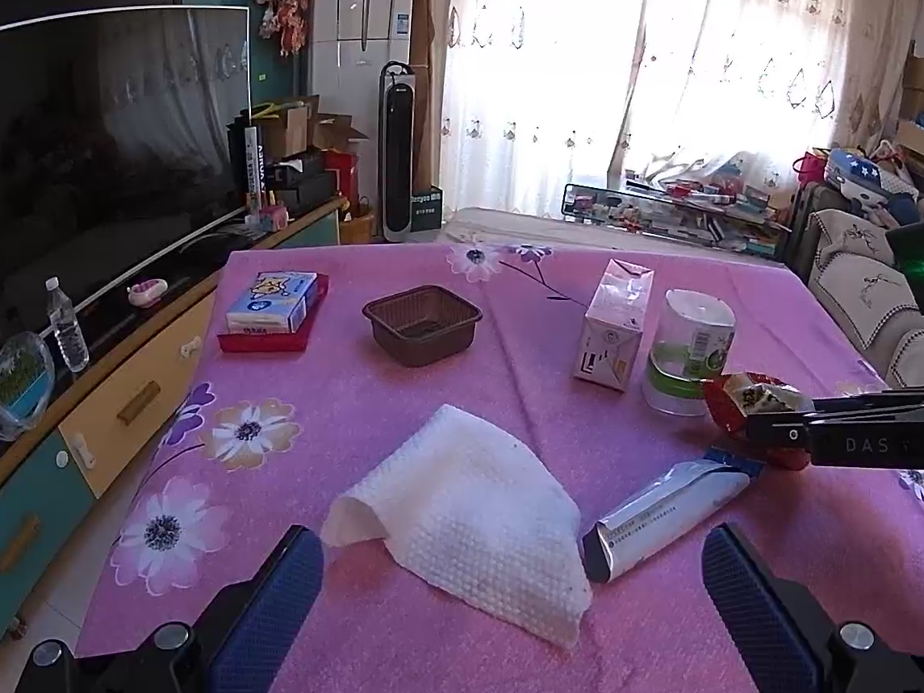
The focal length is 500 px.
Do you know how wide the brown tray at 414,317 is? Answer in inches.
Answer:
3.1 in.
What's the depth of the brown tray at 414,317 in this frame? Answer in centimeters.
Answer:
38.1 cm.
